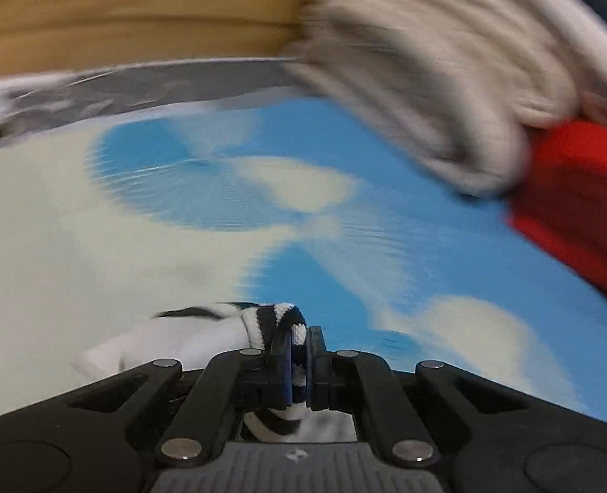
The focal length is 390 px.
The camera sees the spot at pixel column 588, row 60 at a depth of 20 in.
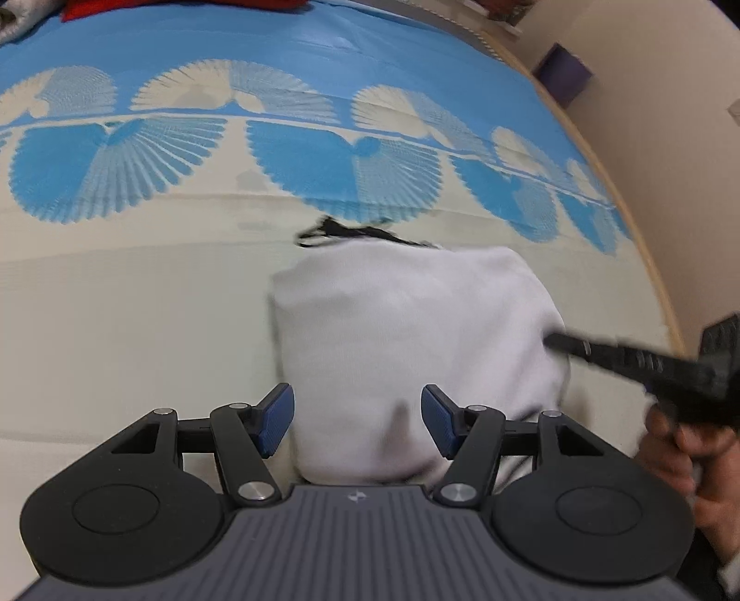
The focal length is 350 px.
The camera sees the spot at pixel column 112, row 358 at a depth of 7 in.
